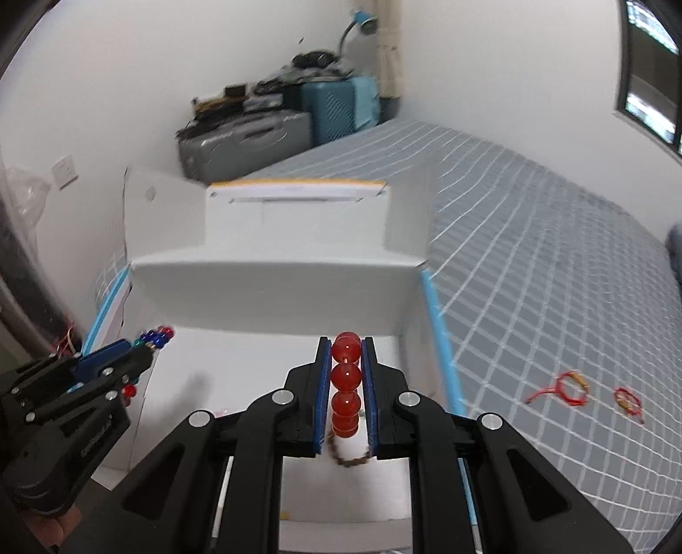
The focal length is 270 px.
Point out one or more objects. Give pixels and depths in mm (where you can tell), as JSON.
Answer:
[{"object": "box", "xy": [272, 301], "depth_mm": 287}, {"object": "grey checked bedspread", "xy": [538, 266], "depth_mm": 460}, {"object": "red bead bracelet", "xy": [346, 376]}]

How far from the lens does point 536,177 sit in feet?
2.46

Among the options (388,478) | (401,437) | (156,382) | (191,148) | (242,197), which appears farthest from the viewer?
(191,148)

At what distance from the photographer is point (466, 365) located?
11.73 inches

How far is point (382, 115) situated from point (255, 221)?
104.4cm

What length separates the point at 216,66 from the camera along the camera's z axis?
67.2 centimetres

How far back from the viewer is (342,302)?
0.940 feet

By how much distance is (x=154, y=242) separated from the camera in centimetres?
29.9

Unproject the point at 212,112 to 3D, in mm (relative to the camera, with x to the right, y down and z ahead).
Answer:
(-431, -545, 700)

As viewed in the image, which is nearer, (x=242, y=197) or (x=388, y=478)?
(x=388, y=478)

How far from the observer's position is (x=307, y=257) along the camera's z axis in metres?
0.25

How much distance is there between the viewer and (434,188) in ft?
0.79

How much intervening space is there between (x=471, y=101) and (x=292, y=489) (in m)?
1.31

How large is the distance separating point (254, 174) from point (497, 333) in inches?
29.30

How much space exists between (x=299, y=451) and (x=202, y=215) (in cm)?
48.7

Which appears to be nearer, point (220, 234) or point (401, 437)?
point (401, 437)

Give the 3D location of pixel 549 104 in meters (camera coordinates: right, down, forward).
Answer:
(0.797, -0.674, 0.641)

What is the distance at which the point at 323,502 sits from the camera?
19.0cm
